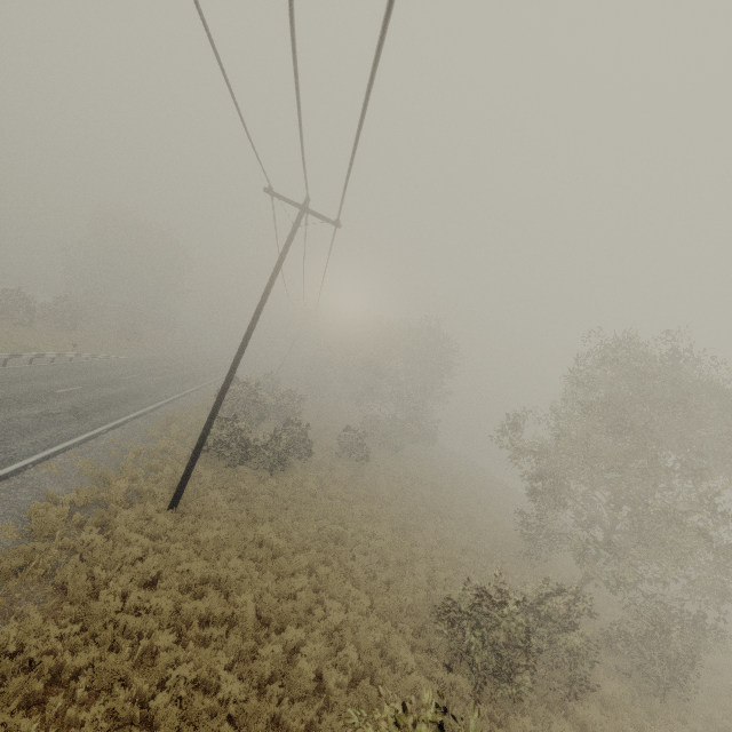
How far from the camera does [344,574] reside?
13.4 m

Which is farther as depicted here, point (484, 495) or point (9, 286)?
point (9, 286)

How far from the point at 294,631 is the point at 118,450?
11.9m

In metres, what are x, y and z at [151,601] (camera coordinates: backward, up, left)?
(-8.73, -5.61, 5.12)

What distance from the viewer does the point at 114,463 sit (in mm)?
14883

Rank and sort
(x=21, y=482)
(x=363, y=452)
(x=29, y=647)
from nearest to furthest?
1. (x=29, y=647)
2. (x=21, y=482)
3. (x=363, y=452)

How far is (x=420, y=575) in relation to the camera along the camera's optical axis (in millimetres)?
15258

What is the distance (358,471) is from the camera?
85.0 feet

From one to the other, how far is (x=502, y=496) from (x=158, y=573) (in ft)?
113

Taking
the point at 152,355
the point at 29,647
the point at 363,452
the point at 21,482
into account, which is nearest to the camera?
the point at 29,647

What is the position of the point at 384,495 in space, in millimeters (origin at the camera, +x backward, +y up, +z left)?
(-22625, -8025, -1167)

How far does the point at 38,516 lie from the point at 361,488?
51.0 feet

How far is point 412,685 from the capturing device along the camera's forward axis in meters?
9.22

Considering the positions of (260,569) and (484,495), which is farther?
(484,495)

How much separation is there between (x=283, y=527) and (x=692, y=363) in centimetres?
1902

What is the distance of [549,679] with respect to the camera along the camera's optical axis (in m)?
12.1

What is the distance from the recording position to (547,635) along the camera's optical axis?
11469mm

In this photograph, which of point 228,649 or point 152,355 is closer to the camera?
point 228,649

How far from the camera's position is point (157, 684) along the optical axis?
7.43m

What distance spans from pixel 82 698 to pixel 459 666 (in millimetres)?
9143

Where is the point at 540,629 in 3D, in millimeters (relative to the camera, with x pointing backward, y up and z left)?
(-11648, -8391, -5551)

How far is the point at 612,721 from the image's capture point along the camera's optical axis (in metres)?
11.0
